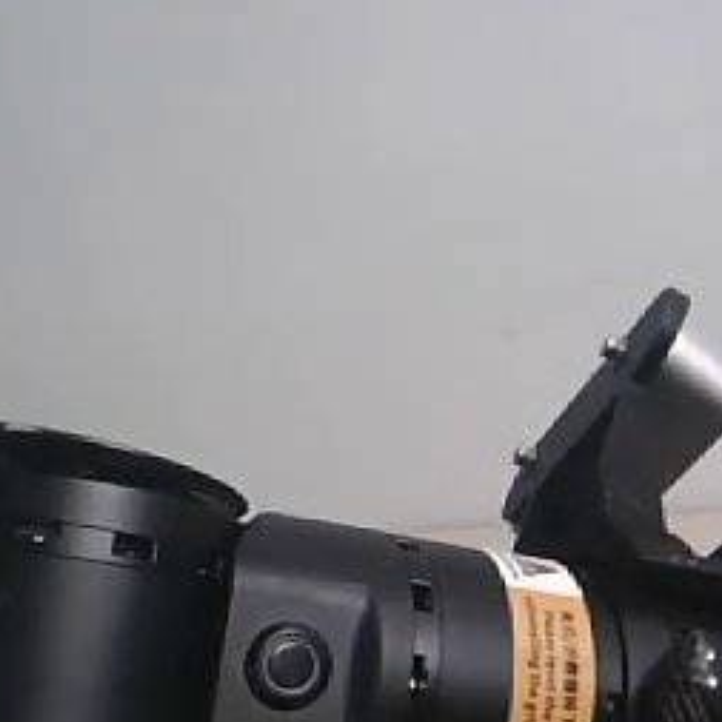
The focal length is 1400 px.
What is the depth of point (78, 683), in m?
0.213
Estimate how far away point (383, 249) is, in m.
0.802
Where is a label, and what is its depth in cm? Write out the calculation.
Pixel: (552, 617)
Edge pixels: (513, 666), (593, 663)
Span in the image = √((593 - 513)² + (666 - 663)²) = 80 px
Real span ≈ 1.4 cm
Depth = focal length × real span / span in the image = 1400 × 1.4 / 80 = 24.5 cm
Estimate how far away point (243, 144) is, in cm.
79.9
